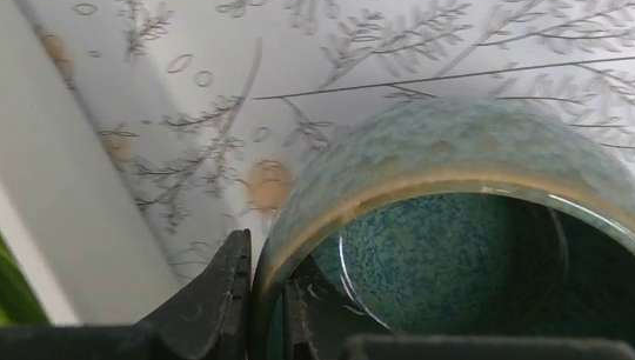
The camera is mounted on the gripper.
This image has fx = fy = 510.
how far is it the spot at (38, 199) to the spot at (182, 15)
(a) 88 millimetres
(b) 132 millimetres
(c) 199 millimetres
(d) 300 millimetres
(a)
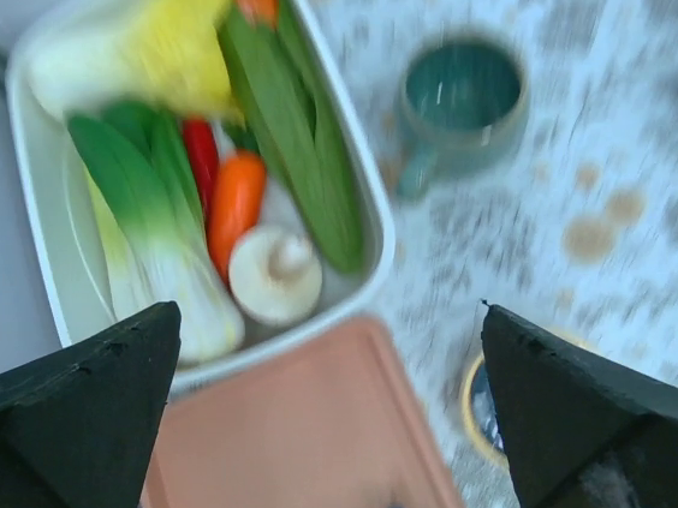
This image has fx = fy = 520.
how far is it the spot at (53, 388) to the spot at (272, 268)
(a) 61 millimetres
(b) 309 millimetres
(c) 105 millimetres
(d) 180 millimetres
(b)
